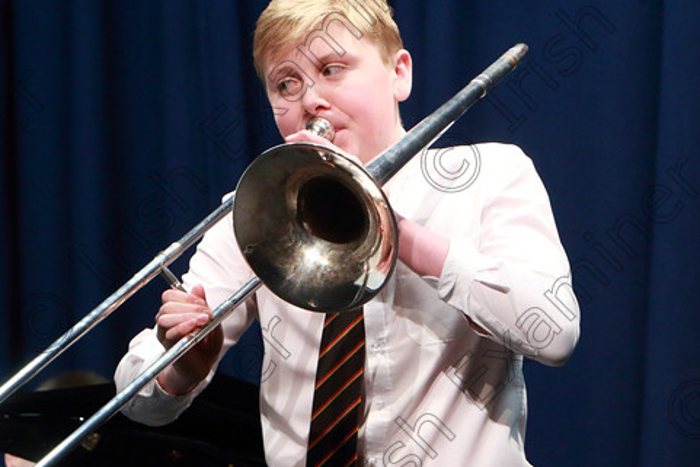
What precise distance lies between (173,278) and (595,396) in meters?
3.32

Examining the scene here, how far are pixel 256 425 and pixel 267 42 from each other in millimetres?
1403

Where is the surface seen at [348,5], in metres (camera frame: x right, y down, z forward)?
(0.00, -0.37, 4.02)

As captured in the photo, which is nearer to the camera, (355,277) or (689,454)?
(355,277)

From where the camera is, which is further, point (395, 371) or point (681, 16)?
point (681, 16)

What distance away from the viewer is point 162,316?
11.7 ft

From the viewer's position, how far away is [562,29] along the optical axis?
730 centimetres

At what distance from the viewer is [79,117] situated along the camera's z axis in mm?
7792

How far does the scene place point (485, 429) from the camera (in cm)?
341

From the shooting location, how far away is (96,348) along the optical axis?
773cm

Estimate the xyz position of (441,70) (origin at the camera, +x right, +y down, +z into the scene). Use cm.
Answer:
(27, -48, 732)

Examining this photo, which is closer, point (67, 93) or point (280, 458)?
point (280, 458)

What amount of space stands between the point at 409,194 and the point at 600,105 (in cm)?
348

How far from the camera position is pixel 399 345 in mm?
3536

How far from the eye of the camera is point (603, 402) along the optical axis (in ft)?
23.6

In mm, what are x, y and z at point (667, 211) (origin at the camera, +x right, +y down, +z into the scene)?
(896, -62, 7033)

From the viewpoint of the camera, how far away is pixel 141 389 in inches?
146

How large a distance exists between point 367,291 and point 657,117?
3991 millimetres

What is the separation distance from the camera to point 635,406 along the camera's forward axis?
7173 millimetres

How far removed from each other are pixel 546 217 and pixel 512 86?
149 inches

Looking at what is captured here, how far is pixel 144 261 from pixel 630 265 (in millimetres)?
1582
